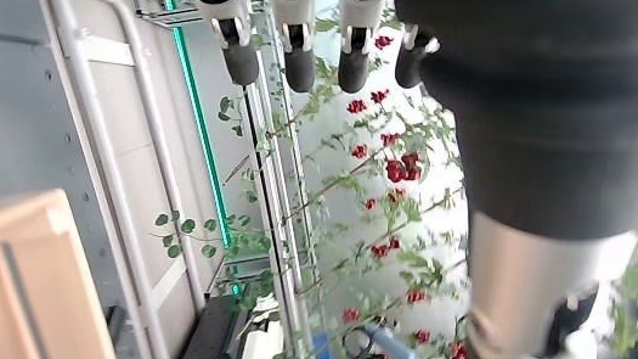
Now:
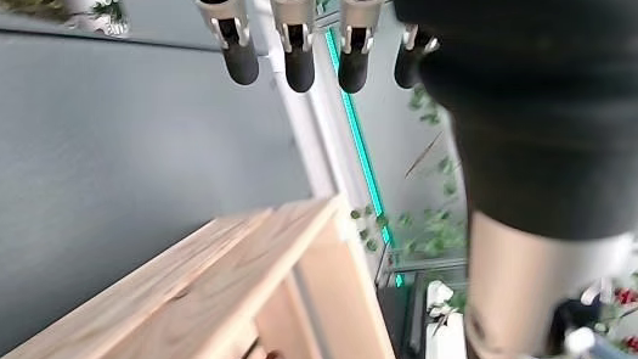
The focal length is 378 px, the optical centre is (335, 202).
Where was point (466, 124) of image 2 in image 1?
on the gripper
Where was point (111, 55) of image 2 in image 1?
out of view
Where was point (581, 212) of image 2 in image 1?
on the gripper
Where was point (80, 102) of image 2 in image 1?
out of view
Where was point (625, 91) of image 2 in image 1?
on the gripper
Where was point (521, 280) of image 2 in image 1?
on the gripper
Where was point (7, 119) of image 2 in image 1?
out of view
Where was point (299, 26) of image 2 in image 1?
on the gripper
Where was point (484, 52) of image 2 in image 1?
on the gripper
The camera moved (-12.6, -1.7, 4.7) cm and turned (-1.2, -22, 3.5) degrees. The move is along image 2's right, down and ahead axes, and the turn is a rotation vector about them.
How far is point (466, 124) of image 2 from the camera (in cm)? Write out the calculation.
Same point in image 1: it moves with the camera, so can't triangulate
Depth ≈ 6.0 cm
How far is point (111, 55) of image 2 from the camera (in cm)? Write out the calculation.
Same point in image 1: out of view, so can't triangulate
Depth ≈ 30.7 cm
